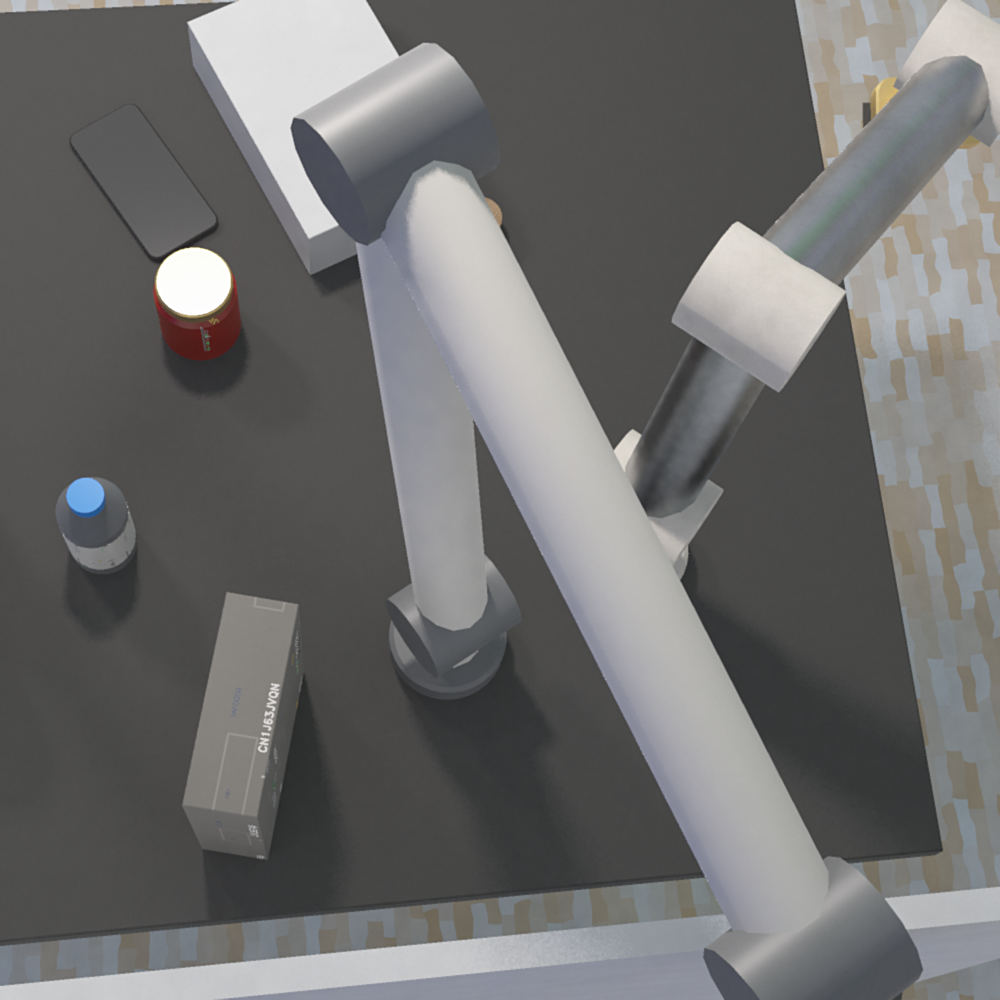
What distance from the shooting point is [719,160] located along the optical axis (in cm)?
187.0

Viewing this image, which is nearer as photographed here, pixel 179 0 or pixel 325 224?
pixel 325 224

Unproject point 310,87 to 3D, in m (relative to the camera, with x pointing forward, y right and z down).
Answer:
(1.774, -0.173, -0.378)

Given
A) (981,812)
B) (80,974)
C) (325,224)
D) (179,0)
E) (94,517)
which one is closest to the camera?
(94,517)

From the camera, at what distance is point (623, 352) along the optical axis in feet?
5.902

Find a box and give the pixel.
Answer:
(245, 726)

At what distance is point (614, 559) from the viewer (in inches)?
39.23

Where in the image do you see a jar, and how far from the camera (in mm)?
(197, 304), 1676 mm

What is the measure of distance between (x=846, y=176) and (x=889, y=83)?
1.027 ft

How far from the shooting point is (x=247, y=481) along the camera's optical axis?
1.731 m

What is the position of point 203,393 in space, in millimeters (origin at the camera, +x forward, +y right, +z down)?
(1754, -268, -96)

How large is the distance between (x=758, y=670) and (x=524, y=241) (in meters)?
0.459

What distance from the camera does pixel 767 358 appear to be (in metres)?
1.308

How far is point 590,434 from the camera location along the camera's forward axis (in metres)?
1.009

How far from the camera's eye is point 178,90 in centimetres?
184.9

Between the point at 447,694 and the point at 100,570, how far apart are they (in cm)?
32.1

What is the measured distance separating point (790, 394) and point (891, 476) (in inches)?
39.86

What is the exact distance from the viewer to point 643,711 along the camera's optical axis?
100.0cm

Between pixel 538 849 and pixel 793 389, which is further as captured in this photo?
pixel 793 389
